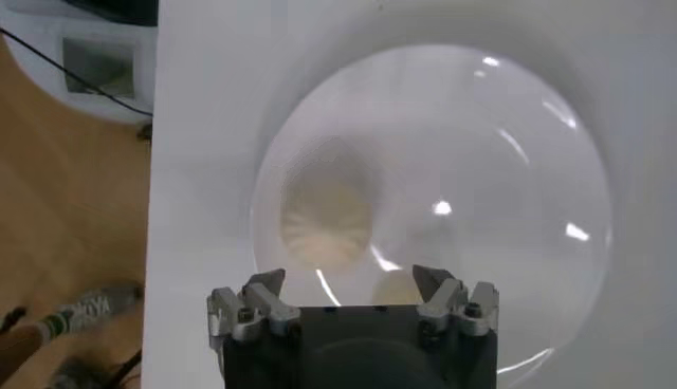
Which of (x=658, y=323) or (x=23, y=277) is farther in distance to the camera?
(x=23, y=277)

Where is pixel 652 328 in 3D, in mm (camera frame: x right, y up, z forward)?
(230, -94, 256)

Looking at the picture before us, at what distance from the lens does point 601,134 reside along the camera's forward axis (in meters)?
0.243

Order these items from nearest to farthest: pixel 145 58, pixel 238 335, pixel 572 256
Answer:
1. pixel 238 335
2. pixel 572 256
3. pixel 145 58

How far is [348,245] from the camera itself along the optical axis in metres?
0.262

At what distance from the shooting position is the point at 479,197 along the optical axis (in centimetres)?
25.5

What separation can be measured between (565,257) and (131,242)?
1143 mm

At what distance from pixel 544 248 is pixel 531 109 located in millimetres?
100

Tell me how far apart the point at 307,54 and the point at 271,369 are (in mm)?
211

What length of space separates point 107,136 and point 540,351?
1.181m

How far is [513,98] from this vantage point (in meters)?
0.239

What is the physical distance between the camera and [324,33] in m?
0.252

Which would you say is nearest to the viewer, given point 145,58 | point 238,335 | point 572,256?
point 238,335

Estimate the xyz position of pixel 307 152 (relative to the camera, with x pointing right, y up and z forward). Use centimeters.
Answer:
(-2.5, 3.5, 25.5)

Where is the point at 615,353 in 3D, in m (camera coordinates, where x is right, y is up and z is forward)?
(0.205, -0.114, 0.258)

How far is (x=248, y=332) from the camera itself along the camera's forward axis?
14.0 cm

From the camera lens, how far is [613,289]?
253 millimetres

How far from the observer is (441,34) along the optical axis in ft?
0.800

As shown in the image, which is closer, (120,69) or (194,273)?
(194,273)

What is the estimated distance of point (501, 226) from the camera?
25.4 centimetres

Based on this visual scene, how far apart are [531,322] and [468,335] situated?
0.142m

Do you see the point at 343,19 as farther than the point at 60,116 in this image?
No

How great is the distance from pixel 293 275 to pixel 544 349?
194 mm
